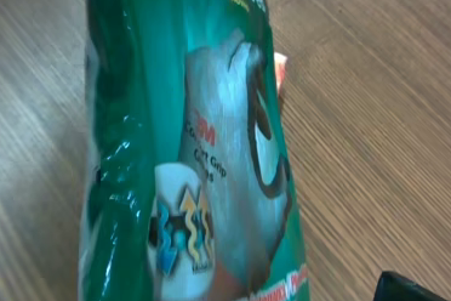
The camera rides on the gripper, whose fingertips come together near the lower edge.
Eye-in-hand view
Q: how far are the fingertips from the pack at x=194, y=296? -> 0.5 centimetres
